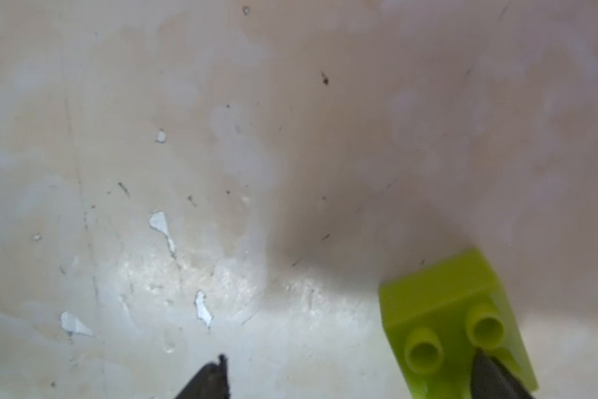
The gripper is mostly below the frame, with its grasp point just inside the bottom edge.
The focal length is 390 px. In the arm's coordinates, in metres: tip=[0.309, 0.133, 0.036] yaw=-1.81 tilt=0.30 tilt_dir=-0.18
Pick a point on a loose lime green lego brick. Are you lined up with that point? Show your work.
Loose lime green lego brick: at (457, 337)
Where the gripper would land: (353, 323)
Offset right in the image: about 0.027 m
Offset up in the image: about 0.008 m (as if seen from straight overhead; perspective puts the point's pixel below the landing spot)
Image right, in the arm's axes = (cos(yaw), sin(yaw)) = (cos(-1.81), sin(-1.81)) = (-0.237, -0.972)
Image up, in the arm's axes = (-sin(yaw), cos(yaw)) = (0.972, -0.237)
Move = offset right * image right + offset up * image up = 0.027 * (-0.237, -0.972) + 0.008 * (0.972, -0.237) = (0.001, -0.028) m
Goal = tip + move = (0.309, 0.133) + (0.001, -0.028) = (0.310, 0.105) m
Length of the move = sqrt(0.001^2 + (-0.028)^2) = 0.028 m
Lined up (within 0.02 m)? 0.028 >= 0.02, so no
